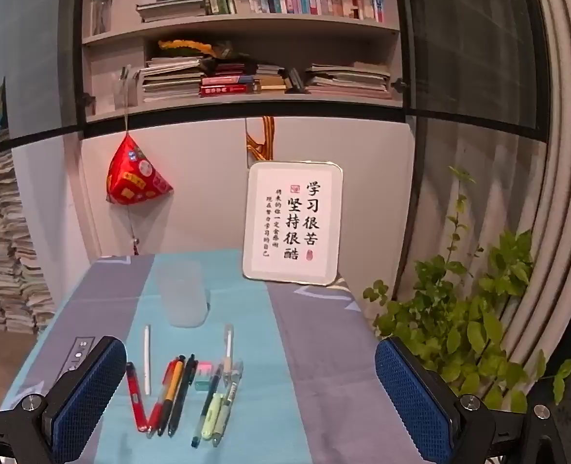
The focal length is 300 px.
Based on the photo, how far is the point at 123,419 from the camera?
27.5 cm

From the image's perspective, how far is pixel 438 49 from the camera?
2.282ft

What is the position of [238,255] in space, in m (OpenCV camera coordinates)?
(-0.109, 0.054, 0.686)

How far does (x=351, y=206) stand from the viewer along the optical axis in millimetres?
943

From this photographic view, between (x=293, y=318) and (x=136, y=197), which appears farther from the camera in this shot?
(x=136, y=197)

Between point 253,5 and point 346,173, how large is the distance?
64.8 cm

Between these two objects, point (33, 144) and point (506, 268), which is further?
point (33, 144)

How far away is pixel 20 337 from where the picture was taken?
36.87 inches

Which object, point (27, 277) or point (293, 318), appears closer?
point (293, 318)

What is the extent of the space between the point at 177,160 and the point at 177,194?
0.341 feet

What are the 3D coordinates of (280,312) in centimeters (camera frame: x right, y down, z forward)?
(-0.8, 13.8, 50.0)

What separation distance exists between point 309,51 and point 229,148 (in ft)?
1.711

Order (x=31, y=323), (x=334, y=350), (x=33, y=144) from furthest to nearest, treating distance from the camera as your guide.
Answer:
(x=31, y=323), (x=33, y=144), (x=334, y=350)

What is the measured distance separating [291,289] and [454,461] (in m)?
0.521

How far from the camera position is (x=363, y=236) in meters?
0.994

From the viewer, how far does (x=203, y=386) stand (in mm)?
339

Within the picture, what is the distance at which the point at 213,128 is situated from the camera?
0.788 meters

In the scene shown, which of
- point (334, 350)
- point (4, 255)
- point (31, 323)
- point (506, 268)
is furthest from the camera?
point (31, 323)

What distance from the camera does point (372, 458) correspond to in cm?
24.8

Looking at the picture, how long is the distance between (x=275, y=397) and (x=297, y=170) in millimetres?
417

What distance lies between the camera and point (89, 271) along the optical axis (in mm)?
597

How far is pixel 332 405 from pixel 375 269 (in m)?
0.785

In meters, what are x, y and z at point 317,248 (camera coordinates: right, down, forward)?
(0.062, 0.031, 0.576)
